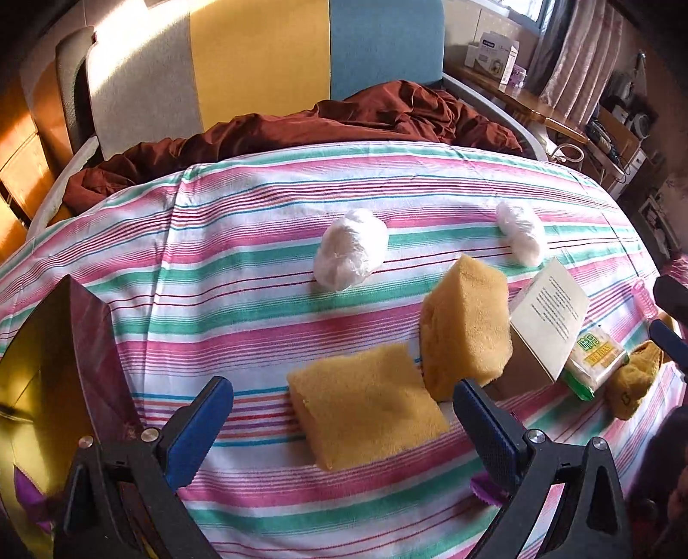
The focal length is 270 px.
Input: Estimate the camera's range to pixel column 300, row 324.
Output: Maybe 6.7 inches.
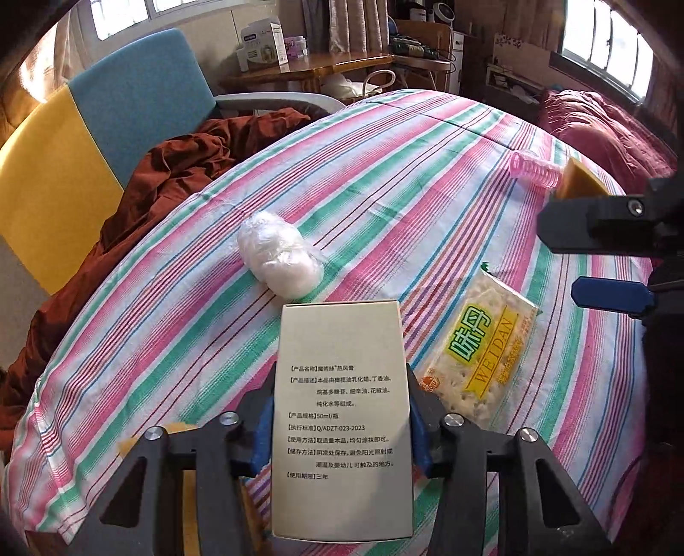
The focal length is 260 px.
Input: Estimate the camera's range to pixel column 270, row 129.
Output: Maybe 16.2 inches.
